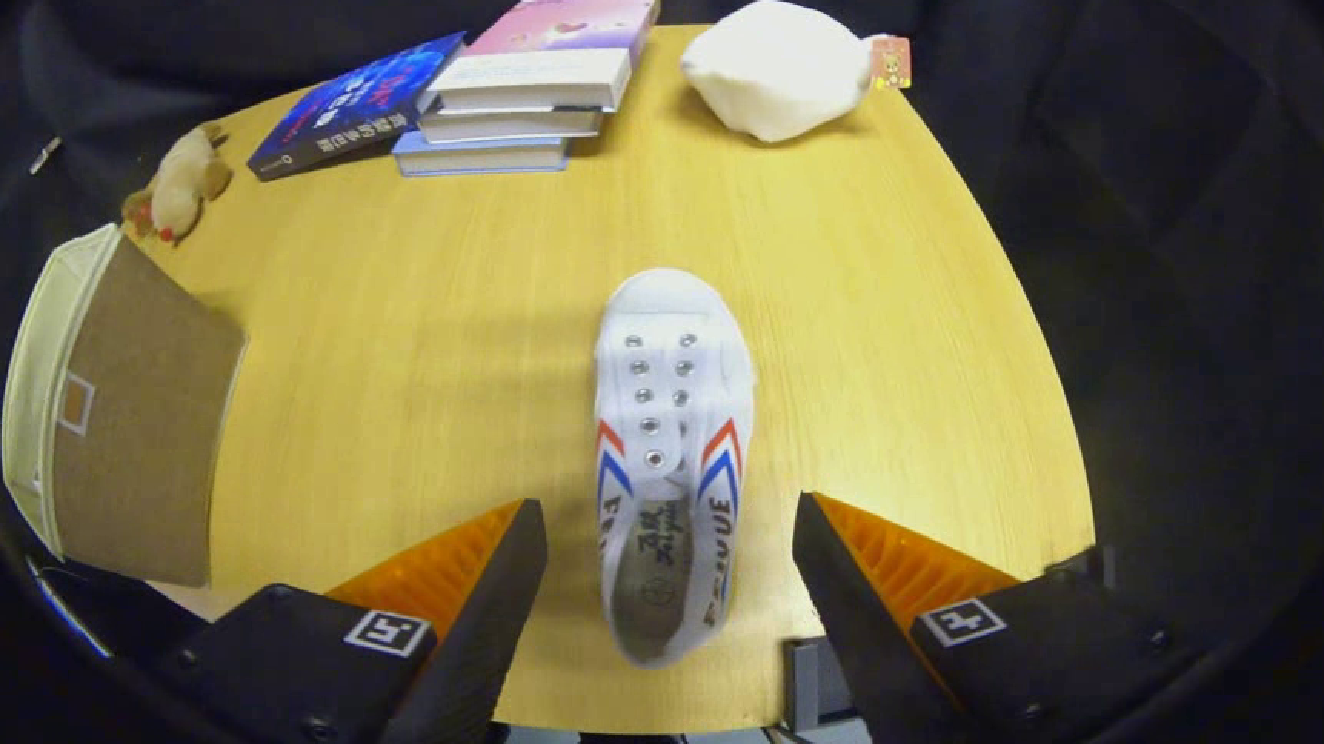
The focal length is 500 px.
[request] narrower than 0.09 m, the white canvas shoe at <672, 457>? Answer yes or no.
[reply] Yes
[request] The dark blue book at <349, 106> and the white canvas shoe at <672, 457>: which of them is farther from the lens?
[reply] The dark blue book
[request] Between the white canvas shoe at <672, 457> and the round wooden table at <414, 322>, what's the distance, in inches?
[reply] 8.8 in
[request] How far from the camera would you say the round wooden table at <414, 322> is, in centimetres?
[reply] 33.4 cm
